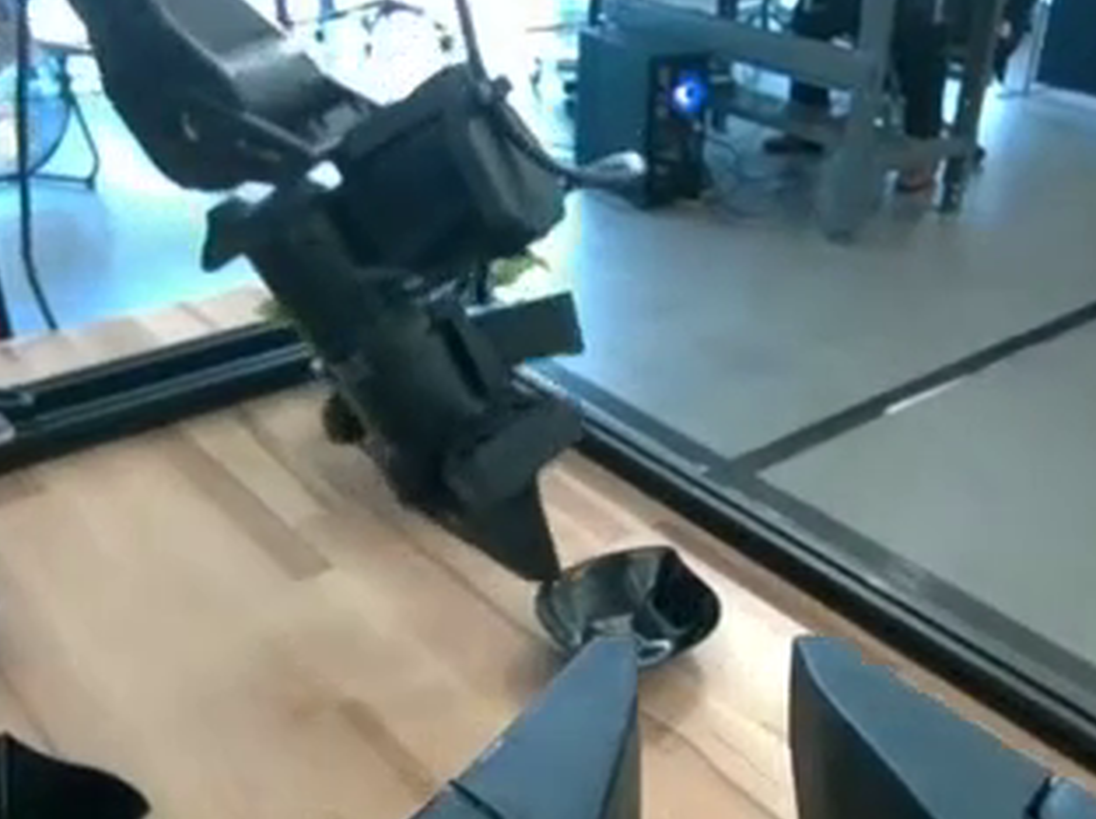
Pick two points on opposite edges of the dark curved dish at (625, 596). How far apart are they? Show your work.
Physical size ≈ 7.9 cm
Opposite edges: (557, 645), (698, 575)
Size in pixels = √((698 - 557)² + (645 - 575)²) = 157 px
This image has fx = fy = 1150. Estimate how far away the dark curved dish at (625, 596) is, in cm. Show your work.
Depth = focal length × physical size / size in pixels = 1150 × 7.9 / 157 = 57.9 cm
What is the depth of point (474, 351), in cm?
50.6
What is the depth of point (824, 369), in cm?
285.3
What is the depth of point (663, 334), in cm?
300.1
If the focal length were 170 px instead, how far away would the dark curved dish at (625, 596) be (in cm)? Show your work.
Depth = focal length × physical size / size in pixels = 170 × 7.9 / 157 = 8.6 cm
